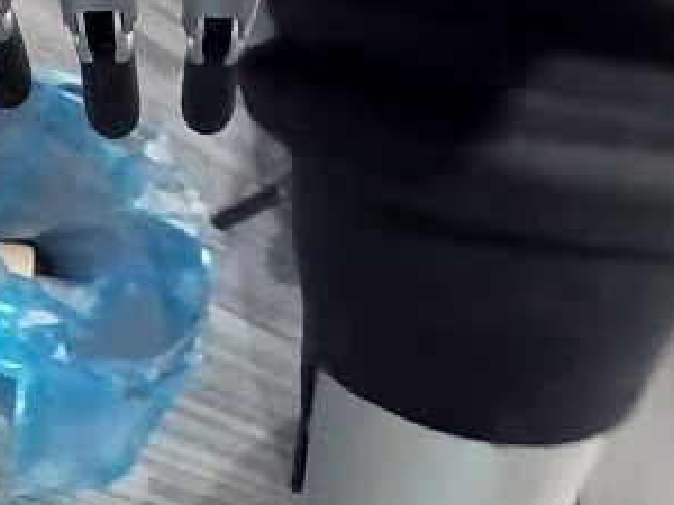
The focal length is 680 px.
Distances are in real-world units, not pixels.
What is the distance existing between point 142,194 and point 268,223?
328 mm

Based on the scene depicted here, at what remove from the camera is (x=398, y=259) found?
68 mm

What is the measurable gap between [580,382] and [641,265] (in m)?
0.015

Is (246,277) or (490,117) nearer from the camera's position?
(490,117)

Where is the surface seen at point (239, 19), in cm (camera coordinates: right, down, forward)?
(-2.1, -4.9, 13.8)

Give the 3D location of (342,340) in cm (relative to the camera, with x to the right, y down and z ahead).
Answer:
(0.0, 1.0, 7.9)

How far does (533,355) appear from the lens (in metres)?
0.073

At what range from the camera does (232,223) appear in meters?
0.766

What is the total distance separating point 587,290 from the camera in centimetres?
6.9

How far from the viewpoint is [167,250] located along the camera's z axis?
0.509 meters

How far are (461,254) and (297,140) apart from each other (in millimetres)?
19

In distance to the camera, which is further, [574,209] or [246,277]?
[246,277]

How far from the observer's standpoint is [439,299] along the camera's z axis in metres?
0.070

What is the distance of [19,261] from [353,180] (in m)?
0.583

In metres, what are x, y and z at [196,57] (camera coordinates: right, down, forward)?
(-0.033, -0.046, 0.156)

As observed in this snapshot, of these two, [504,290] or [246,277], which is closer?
[504,290]

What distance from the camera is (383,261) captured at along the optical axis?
0.226 ft

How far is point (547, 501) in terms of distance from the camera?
8.9 centimetres

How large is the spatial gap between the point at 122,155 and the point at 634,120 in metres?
0.467

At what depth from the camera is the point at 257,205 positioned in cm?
78.1
